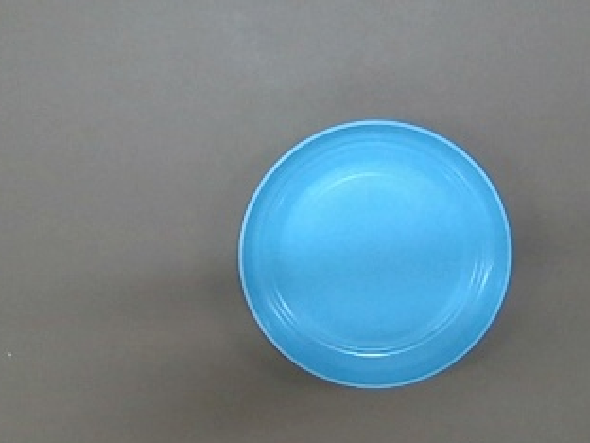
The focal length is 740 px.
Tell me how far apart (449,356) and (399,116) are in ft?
0.597

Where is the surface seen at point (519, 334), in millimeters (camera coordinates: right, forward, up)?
(171, 566, -85)

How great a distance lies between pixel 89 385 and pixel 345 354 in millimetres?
201

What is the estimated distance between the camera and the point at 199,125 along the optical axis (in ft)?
1.800

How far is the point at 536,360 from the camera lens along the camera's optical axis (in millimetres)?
569

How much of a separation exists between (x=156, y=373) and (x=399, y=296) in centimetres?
19.8

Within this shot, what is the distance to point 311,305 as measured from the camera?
0.557 m

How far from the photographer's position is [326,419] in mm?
577

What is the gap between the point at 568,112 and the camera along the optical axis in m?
0.544

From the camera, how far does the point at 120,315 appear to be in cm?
56.9

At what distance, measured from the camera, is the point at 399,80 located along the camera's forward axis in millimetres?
543

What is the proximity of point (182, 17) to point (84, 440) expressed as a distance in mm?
337

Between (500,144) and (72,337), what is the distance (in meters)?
0.359

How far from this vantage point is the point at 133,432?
581 millimetres

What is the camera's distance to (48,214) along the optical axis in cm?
55.9

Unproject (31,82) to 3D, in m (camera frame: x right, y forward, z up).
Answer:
(-0.200, 0.546, 0.105)

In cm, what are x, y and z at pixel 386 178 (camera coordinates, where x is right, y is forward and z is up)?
(6.8, 54.4, 3.2)

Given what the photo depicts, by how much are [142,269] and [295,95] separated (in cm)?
17.7
